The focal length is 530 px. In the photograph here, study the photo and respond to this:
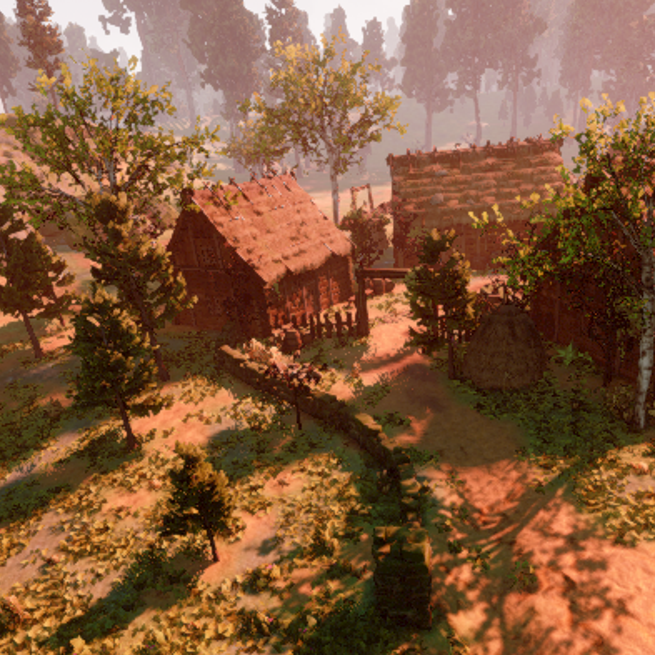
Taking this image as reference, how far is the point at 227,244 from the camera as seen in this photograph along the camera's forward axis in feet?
90.2

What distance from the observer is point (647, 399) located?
740 inches

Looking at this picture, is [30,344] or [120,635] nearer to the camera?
[120,635]

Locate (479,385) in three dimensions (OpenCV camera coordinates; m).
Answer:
(6.20, 2.44, 21.41)

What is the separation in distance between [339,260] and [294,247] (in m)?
3.95

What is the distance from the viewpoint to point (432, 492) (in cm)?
1565

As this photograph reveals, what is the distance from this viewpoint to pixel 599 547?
41.9ft

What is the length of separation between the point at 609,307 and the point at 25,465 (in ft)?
74.6

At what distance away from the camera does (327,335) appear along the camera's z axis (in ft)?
93.6

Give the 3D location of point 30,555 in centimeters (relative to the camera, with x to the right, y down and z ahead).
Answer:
(-854, 663, 1519)

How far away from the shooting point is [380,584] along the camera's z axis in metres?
10.8

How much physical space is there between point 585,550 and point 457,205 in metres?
29.9

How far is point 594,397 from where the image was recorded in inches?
771

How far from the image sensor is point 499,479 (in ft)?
53.4

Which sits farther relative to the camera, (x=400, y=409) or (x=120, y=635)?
(x=400, y=409)

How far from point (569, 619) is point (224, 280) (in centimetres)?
2378

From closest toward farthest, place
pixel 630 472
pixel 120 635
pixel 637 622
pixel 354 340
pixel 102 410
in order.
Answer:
pixel 637 622 < pixel 120 635 < pixel 630 472 < pixel 102 410 < pixel 354 340

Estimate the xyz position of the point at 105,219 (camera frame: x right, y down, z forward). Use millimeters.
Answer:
(-9433, -4524, 23517)

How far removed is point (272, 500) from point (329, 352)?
11.2 metres

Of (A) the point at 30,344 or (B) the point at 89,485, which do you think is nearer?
(B) the point at 89,485

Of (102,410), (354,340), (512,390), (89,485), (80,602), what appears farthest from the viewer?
(354,340)

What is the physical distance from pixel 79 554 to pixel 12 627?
258cm

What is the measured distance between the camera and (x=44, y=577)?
554 inches
